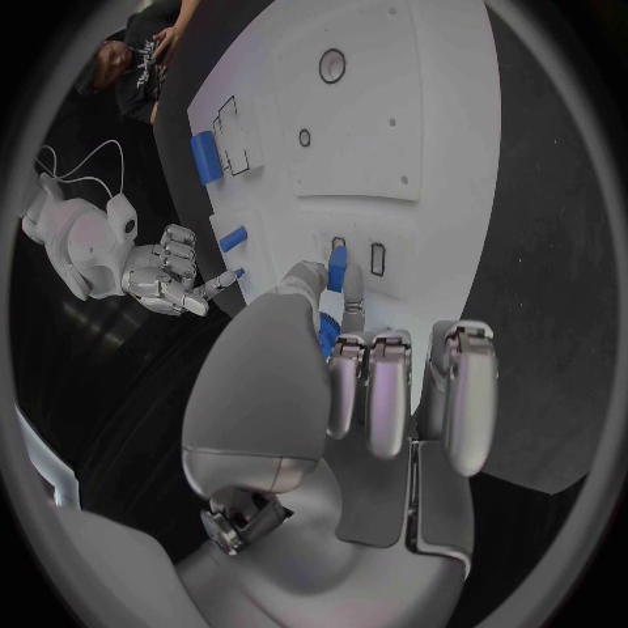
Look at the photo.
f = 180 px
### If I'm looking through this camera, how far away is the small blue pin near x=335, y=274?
approximately 0.134 m

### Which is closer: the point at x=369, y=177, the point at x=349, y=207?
the point at x=369, y=177

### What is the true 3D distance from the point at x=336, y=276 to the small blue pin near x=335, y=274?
approximately 0.002 m

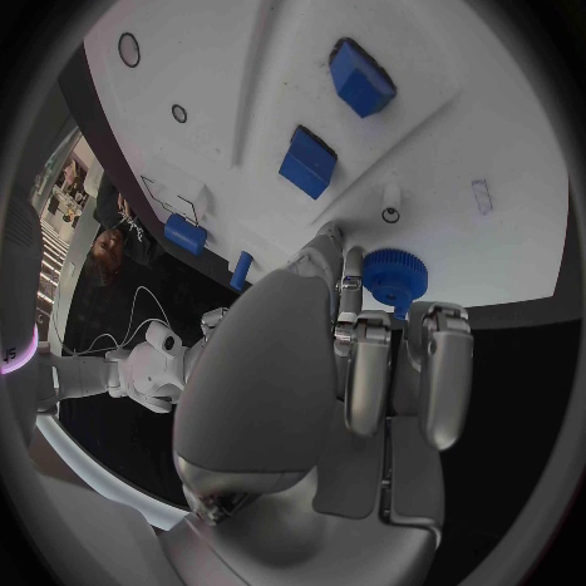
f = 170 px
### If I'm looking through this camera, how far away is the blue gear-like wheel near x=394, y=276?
approximately 0.119 m

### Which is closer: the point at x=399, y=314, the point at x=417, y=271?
the point at x=417, y=271

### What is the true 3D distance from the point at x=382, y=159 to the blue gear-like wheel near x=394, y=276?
approximately 0.076 m

